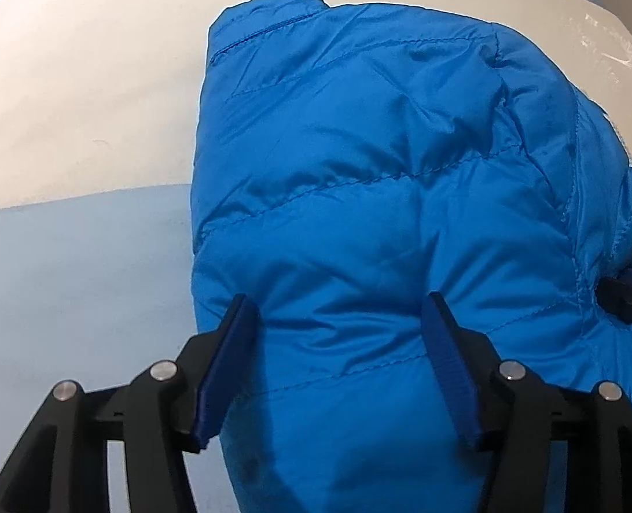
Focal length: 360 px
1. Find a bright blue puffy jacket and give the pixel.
<379, 184>
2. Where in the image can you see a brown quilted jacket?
I can't answer that: there isn't a brown quilted jacket in the photo.
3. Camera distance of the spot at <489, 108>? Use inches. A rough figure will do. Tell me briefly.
The camera is 5 inches from the spot at <489, 108>.
